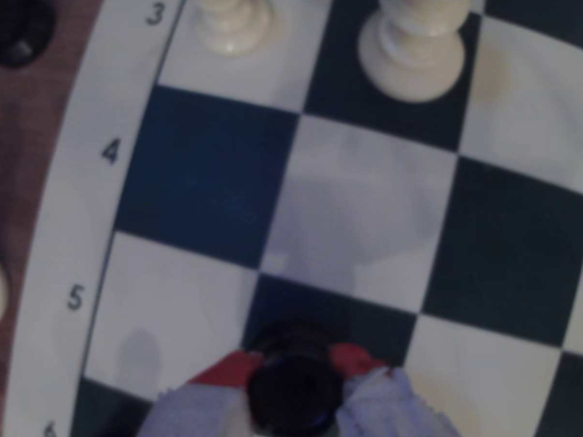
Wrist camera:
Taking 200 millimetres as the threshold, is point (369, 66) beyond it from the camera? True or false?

False

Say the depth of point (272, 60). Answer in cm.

13.6 centimetres.

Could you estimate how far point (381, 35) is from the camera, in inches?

About 4.7 inches from the camera.

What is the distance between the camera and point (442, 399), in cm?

I'd say 12.6 centimetres.

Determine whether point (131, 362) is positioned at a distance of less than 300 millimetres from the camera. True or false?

True

